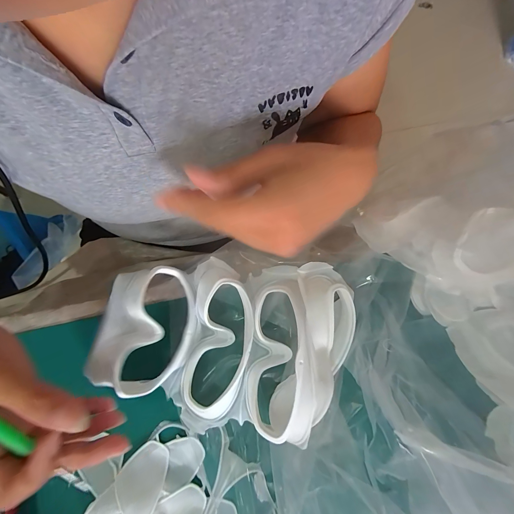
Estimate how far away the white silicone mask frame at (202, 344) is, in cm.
26.9
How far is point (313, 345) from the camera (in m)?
0.213
